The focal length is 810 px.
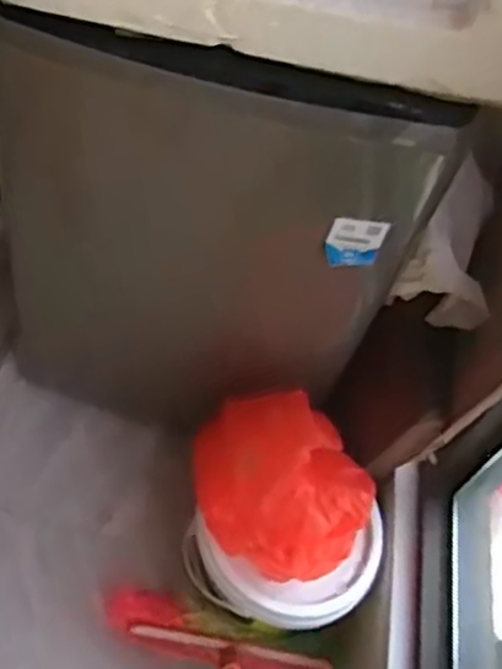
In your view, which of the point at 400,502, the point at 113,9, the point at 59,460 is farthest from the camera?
the point at 59,460

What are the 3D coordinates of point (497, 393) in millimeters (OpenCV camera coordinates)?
(283, 63, 1000)

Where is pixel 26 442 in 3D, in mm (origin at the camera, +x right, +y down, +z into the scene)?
(-412, 195, 1494)

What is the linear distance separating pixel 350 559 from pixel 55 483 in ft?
1.828

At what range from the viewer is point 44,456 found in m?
1.488

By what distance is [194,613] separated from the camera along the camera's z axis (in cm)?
128.6

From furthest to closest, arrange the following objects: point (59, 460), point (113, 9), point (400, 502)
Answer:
point (59, 460)
point (400, 502)
point (113, 9)

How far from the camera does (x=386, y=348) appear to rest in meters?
1.227

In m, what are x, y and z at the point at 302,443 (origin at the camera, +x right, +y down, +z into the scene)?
(0.063, 0.136, 1.092)

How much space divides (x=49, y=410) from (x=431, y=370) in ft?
2.337

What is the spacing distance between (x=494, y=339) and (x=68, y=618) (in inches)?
29.11

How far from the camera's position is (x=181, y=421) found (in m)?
1.472

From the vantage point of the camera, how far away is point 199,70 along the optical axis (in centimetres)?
80.8

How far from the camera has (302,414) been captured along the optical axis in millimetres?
1115

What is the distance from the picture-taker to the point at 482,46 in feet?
2.397

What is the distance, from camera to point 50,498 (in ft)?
4.774

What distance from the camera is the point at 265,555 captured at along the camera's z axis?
109.0 centimetres

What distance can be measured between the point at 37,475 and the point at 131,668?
14.19 inches

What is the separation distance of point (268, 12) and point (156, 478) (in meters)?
0.955

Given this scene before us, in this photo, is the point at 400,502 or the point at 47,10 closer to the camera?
the point at 47,10

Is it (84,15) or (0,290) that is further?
(0,290)

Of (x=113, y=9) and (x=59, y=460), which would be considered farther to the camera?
(x=59, y=460)

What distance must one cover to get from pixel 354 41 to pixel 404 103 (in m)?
0.105
